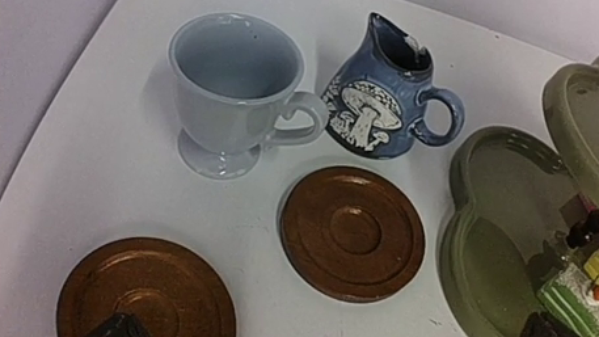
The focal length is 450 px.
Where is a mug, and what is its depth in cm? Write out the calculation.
Location: (237, 66)
Endpoints: (179, 115), (302, 58)
Size in the image = √((302 − 179)² + (115 − 58)²) = 136 px
Actual size ≈ 8.9 cm
Distance = focal length × actual size / size in the image = 450 × 8.9 / 136 = 29.4 cm
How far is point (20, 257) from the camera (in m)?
0.23
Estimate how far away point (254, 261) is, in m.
0.29
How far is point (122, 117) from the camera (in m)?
0.33
